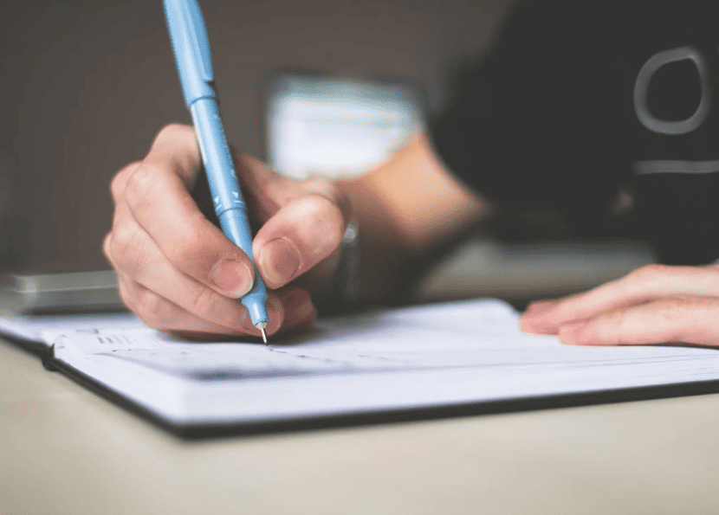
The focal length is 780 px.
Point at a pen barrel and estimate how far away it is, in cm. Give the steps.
Position in the image: (226, 193)
Opposite edges: (200, 99), (262, 321)
Size in pixels = sqrt((262 - 200)^2 + (321 - 99)^2) = 230 px
Real size: about 8.0 cm
Depth = focal length * real size / size in pixels = 780 * 8.0 / 230 = 27.1 cm
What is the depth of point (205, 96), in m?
0.279
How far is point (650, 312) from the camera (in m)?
0.265
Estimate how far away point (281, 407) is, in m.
0.189
